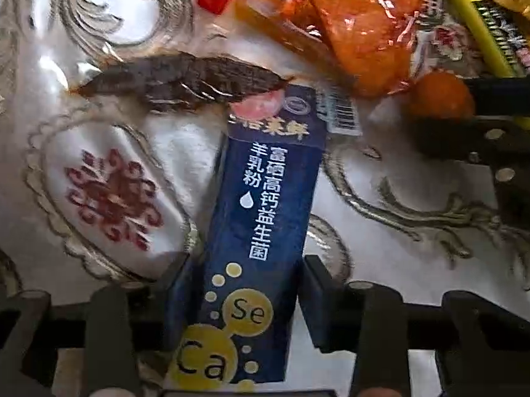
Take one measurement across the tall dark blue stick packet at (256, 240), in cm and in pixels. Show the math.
Real size ≈ 3.1 cm
Edge pixels: (209, 230), (302, 250)
Apparent size = √((302 − 209)² + (250 − 230)²) = 95 px
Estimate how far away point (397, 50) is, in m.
0.179
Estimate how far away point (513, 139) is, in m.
0.144
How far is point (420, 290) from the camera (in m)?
0.166
